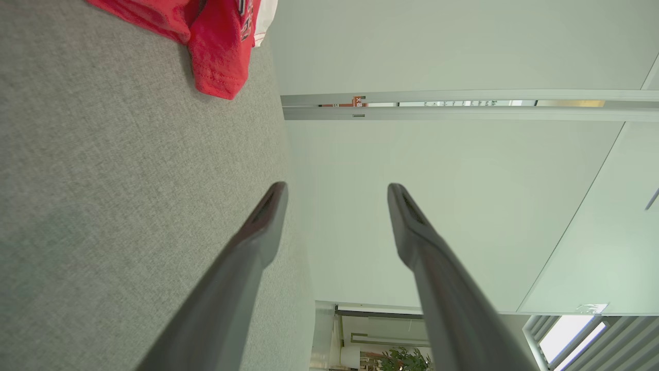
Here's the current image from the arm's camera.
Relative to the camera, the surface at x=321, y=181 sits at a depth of 859mm.
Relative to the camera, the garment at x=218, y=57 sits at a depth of 177mm.
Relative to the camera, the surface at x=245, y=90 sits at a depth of 262mm.
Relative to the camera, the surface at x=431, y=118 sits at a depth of 709mm.
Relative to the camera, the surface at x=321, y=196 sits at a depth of 891mm.
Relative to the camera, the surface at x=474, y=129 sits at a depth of 709mm.
